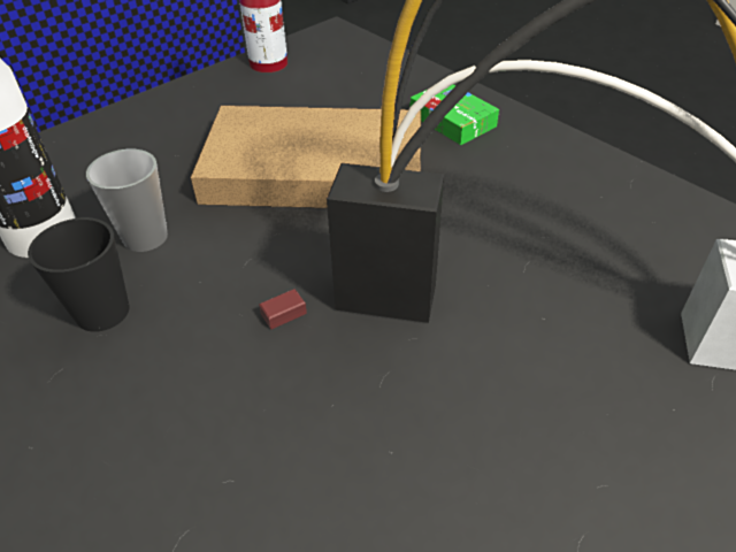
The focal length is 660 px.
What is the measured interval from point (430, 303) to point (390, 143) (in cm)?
16.7

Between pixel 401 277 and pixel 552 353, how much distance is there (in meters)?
0.159

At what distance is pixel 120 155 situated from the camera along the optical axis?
2.279 feet

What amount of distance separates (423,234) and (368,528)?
23.9cm

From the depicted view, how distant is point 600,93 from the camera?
245.0 centimetres

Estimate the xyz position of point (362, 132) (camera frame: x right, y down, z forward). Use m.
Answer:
(-0.006, -0.176, 0.806)

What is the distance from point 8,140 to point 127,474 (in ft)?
1.093

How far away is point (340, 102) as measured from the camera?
0.934 m

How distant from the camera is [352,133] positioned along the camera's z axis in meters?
0.804

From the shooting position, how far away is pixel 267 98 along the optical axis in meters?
0.945

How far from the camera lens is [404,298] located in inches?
24.36

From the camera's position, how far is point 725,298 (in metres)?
0.532

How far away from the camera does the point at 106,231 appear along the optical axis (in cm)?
61.4

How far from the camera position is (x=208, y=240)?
0.730 metres

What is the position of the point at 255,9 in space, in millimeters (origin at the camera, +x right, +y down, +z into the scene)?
(-158, -375, 931)

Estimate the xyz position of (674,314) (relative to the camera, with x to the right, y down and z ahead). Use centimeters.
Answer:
(30.4, 3.8, 64.0)
